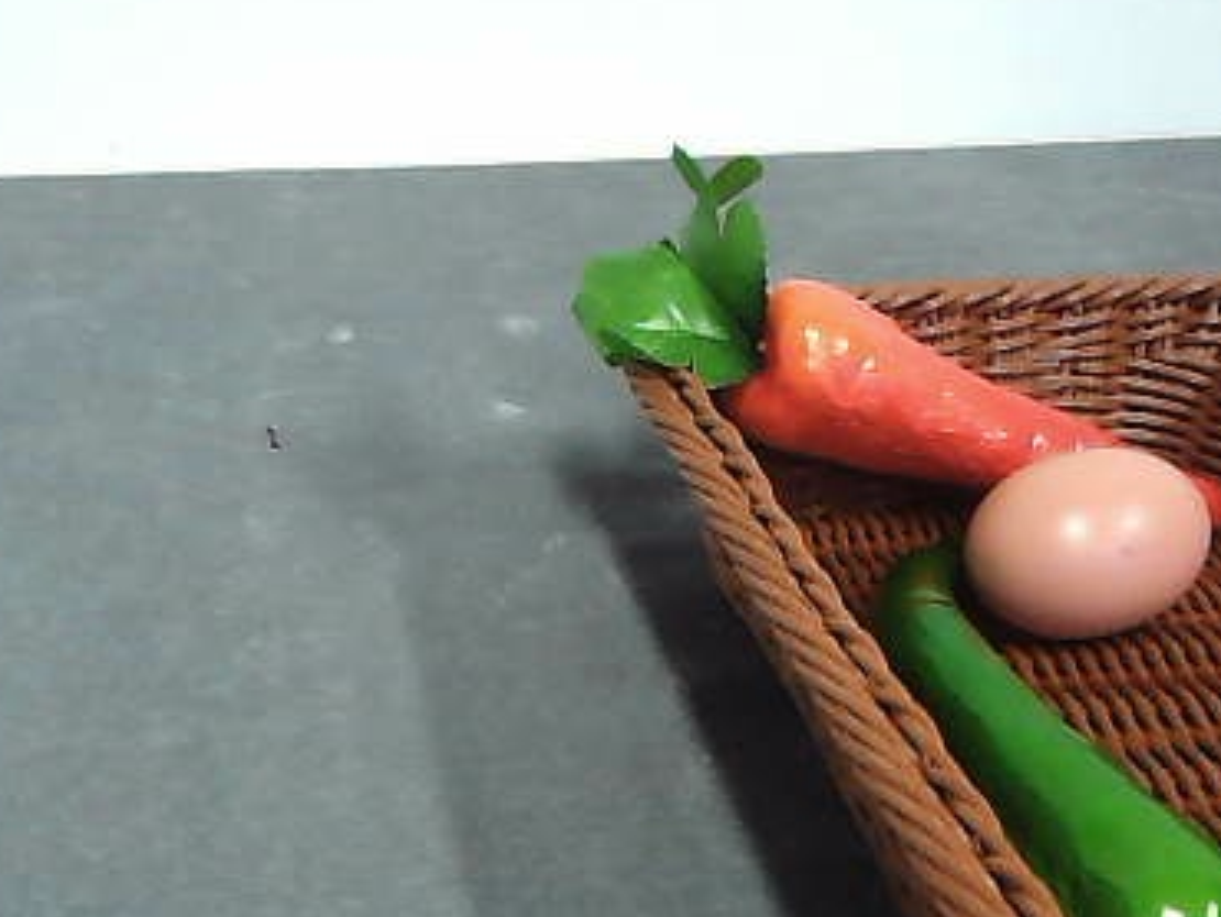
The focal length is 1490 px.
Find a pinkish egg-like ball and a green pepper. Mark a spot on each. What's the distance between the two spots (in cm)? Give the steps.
Pinkish egg-like ball: at (1090, 542), depth ~ 34.1 cm
Green pepper: at (1156, 898), depth ~ 24.9 cm
Difference in the image plane ~ 6.9 cm
Depth difference = 34.1 - 24.9 = 9.2 cm
Distance = sqrt(difference in the image plane**2 + depth difference**2) = sqrt(6.9**2 + 9.2**2) = 11.5 cm
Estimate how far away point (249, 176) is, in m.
0.734
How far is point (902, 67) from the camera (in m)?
0.764
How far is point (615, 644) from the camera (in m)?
0.390
